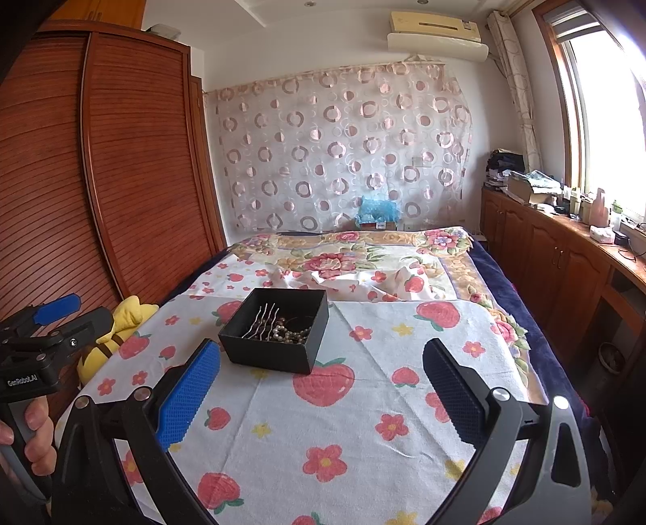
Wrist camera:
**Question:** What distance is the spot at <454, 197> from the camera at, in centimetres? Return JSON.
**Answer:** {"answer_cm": 187}

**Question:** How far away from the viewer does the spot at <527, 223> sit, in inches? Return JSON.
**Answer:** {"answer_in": 47}

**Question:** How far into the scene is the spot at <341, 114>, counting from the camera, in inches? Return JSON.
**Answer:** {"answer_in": 69}

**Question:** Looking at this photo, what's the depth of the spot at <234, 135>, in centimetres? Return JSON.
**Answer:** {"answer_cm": 194}

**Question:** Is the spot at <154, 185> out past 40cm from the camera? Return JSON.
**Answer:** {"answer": true}

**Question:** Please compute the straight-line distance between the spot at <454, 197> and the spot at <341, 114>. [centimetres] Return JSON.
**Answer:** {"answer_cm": 118}

